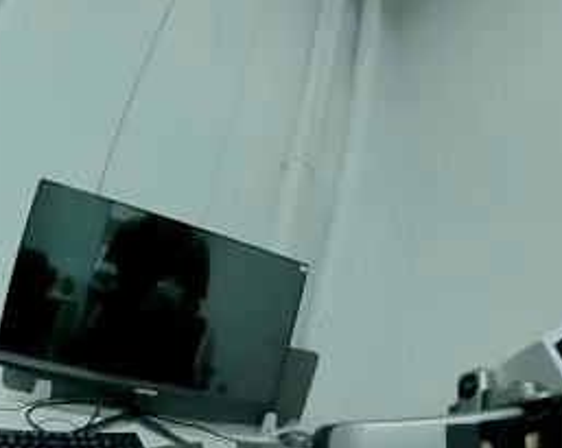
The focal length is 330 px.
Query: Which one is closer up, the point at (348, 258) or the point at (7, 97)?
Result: point at (7, 97)
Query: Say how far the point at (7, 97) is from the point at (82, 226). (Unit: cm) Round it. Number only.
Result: 50
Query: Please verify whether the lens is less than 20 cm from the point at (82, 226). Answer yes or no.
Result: no
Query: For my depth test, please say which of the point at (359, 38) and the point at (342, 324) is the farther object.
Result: point at (359, 38)
